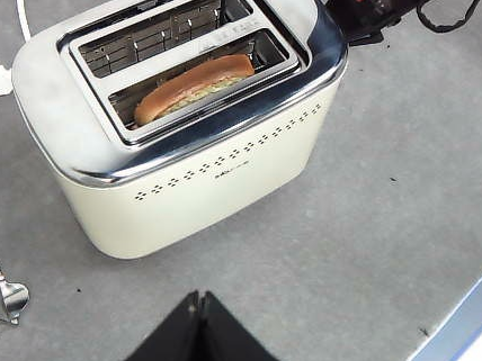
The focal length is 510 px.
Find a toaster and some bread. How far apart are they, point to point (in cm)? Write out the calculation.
Toaster: pixel (144, 187), depth ≈ 37.0 cm
Bread: pixel (215, 74), depth ≈ 38.0 cm
Gap in the image plane ≈ 9.9 cm
Depth gap = 38.0 - 37.0 = 1.0 cm
Straight-line distance = √(gap in the image plane² + depth gap²) = √(9.9² + 1.0²) = 10.0 cm
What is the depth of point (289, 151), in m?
0.46
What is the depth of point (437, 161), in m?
0.57
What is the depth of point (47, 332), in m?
0.48
